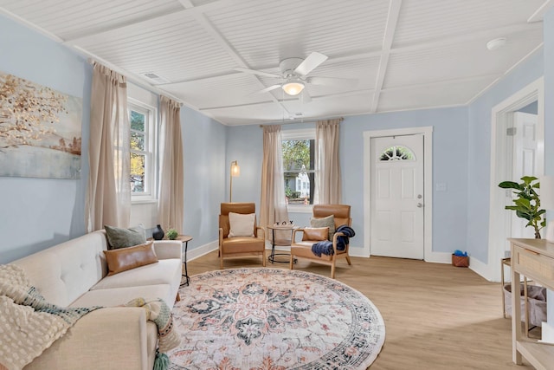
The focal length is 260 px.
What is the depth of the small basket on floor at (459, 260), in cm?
405.5
